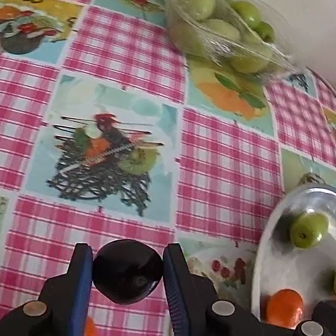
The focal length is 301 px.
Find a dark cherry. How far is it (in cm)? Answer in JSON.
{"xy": [127, 277], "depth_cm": 11.3}
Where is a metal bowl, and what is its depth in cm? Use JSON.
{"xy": [272, 226], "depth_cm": 22.5}
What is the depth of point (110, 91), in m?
0.270
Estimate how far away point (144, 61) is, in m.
0.301
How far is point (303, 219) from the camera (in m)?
0.247
